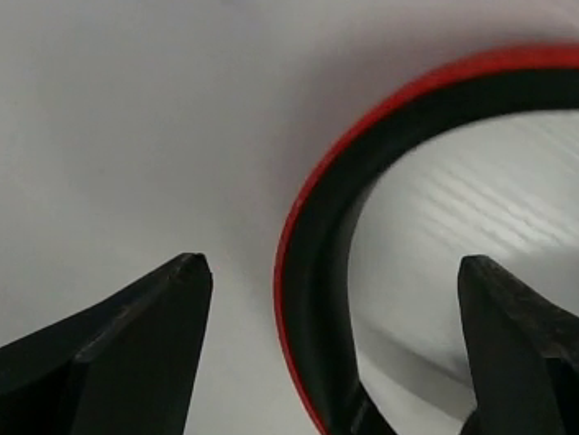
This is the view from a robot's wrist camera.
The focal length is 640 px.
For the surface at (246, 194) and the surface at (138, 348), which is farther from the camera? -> surface at (246, 194)
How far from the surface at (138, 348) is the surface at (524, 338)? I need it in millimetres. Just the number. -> 60
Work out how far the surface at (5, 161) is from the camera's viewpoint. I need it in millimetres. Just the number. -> 249
